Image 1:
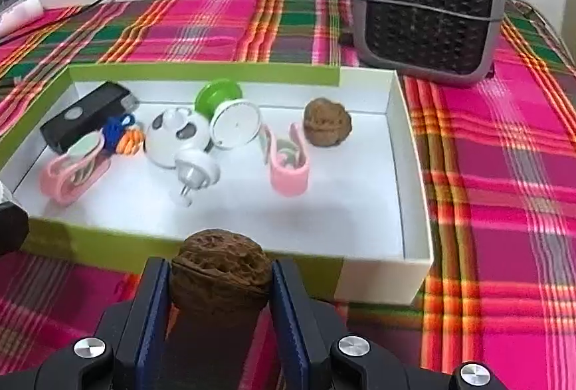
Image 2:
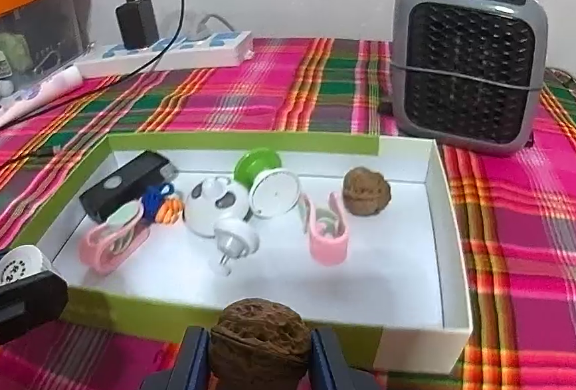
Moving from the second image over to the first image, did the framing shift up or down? down
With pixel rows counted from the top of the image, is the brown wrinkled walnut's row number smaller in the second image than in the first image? no
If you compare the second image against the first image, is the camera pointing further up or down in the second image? up
